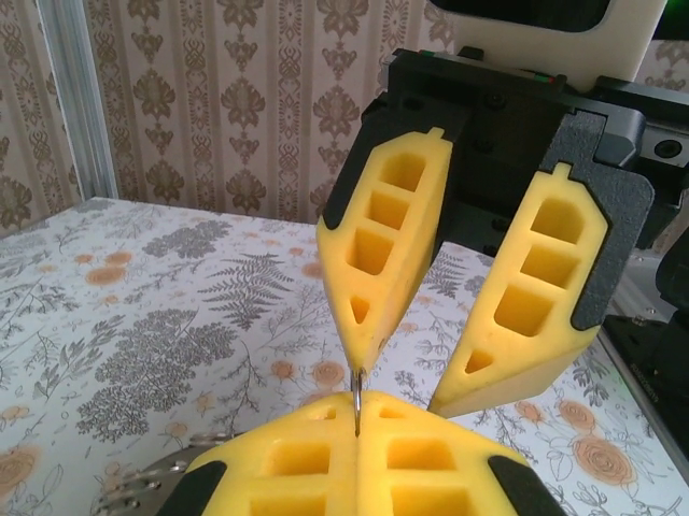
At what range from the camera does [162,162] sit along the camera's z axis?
68.8cm

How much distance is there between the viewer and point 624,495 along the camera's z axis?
0.897 ft

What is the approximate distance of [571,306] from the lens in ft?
0.303

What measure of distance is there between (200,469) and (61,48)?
746 millimetres

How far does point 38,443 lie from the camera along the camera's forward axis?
0.276 meters

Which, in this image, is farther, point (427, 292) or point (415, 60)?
point (427, 292)

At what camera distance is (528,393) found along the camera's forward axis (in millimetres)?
103

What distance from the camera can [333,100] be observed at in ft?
1.972

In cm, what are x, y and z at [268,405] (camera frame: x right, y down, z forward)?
(-6.1, 11.2, 31.9)

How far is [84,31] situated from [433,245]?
70.2cm

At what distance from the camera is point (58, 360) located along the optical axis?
343 millimetres

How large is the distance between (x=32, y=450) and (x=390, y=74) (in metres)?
0.318

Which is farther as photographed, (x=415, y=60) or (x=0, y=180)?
(x=0, y=180)

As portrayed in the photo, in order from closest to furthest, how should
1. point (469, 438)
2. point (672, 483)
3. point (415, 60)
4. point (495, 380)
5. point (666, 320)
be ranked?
point (469, 438) < point (495, 380) < point (415, 60) < point (672, 483) < point (666, 320)

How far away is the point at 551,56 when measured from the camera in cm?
12.3

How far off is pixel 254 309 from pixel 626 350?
1.200 feet

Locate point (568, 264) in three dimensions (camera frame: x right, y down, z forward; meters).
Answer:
(0.051, 0.001, 0.097)
